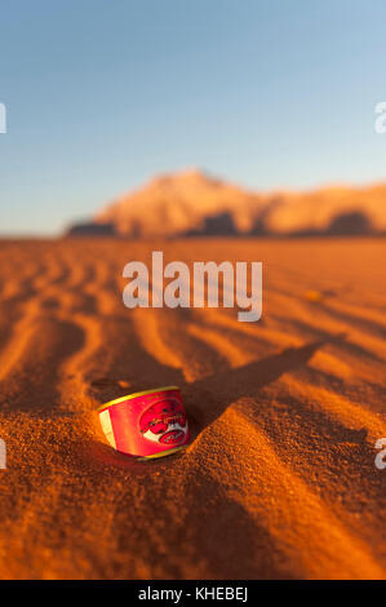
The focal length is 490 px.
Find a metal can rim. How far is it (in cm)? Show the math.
Position in the image: (134, 395)
Edges: (97, 407), (177, 386)
Apparent size = √((177 - 97)² + (407 - 386)²) = 83 px
True size ≈ 5.5 cm
Distance = focal length × true size / apparent size = 490 × 5.5 / 83 = 32.5 cm
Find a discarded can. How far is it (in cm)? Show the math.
Position in the image: (146, 422)
Edges: (101, 424), (186, 421)
Apparent size = √((186 - 101)² + (424 - 421)²) = 85 px
True size ≈ 5.6 cm
Distance = focal length × true size / apparent size = 490 × 5.6 / 85 = 32.3 cm
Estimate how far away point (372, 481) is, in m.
0.297
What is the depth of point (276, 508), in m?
0.278
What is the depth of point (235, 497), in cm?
28.6
